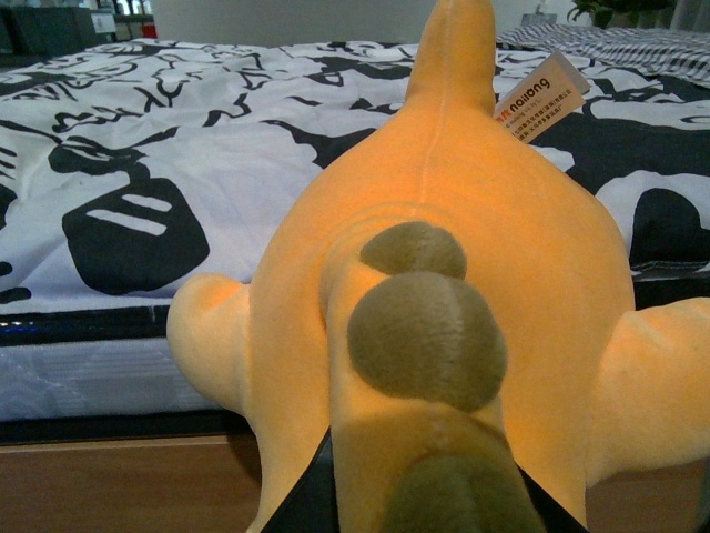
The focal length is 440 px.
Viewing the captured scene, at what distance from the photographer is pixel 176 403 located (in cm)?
24.2

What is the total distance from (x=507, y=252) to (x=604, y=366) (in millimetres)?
41

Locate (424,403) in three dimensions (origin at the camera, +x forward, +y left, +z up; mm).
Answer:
(60, -9, -18)

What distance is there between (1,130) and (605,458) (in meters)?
0.438

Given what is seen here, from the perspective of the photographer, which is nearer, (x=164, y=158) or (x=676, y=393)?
(x=676, y=393)

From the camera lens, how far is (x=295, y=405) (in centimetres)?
10.7

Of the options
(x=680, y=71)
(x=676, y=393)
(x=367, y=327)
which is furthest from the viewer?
(x=680, y=71)

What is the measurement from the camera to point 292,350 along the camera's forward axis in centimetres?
11.1

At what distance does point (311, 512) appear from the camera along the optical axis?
61 mm

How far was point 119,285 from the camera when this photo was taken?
0.223m

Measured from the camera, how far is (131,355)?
0.227 m

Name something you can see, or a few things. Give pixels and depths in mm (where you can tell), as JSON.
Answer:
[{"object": "mattress", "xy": [77, 372], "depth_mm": 230}, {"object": "black-and-white duvet", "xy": [143, 143], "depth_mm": 388}, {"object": "wooden board", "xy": [111, 483], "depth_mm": 257}, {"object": "plush toy", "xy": [444, 222]}, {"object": "paper tag", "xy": [540, 96]}]

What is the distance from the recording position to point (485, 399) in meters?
0.062

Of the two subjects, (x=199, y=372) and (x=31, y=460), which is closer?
(x=199, y=372)

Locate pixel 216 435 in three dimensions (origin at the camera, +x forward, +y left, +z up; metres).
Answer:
(0.250, 0.079, -0.094)

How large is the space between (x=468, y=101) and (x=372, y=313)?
132 mm

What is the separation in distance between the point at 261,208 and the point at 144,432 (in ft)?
0.473

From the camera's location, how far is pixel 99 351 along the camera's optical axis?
0.739ft
